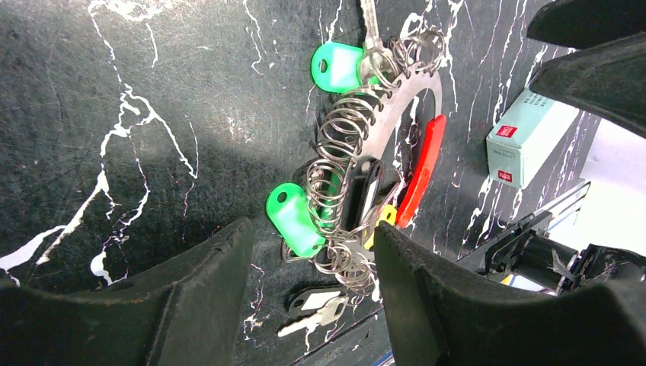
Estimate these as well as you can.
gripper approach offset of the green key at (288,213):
12 mm
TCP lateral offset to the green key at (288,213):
12 mm left
